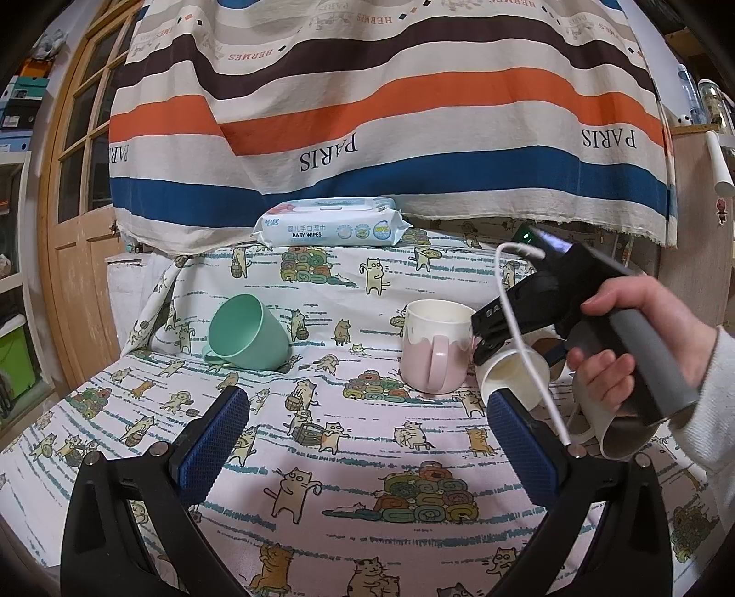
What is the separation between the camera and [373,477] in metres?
0.20

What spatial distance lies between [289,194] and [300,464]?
0.42 metres

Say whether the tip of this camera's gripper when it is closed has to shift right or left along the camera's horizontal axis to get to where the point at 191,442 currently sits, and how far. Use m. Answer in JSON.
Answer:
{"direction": "left", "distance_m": 0.054}

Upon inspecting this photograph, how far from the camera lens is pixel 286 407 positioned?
0.892 feet

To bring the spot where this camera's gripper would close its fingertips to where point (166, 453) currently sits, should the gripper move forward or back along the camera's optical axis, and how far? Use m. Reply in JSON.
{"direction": "back", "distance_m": 0.069}

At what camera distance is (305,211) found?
0.38 metres

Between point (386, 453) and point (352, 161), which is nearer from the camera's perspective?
point (386, 453)

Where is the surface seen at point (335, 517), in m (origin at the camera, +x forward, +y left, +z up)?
(0.157, 0.022, -0.148)

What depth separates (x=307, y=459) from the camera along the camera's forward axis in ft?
0.69

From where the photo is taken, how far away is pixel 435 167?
395mm

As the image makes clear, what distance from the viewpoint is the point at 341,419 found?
27.0cm

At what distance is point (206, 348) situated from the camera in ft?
1.27

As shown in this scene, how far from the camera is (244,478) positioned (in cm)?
17.9

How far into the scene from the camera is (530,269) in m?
0.38

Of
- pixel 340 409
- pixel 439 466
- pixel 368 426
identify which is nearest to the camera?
pixel 439 466

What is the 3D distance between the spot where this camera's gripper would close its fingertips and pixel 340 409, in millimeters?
173

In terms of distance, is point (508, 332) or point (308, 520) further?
point (508, 332)

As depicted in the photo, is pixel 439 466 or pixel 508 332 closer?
pixel 439 466

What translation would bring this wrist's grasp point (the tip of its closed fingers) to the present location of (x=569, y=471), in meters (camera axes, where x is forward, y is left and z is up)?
(-0.077, -0.057, -0.011)

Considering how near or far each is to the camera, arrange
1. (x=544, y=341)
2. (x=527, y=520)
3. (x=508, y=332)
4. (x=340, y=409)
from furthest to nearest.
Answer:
(x=544, y=341)
(x=340, y=409)
(x=508, y=332)
(x=527, y=520)

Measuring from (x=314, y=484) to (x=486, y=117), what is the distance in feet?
1.67

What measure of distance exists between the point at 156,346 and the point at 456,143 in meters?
0.58

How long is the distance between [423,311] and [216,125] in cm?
41.4

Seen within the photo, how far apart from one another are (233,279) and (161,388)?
0.645 ft

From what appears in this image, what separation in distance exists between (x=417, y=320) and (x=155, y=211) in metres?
0.42

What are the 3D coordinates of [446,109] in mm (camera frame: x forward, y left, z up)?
(347, -124, 307)

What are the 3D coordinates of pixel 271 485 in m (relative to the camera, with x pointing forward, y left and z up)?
(0.177, 0.072, -0.137)
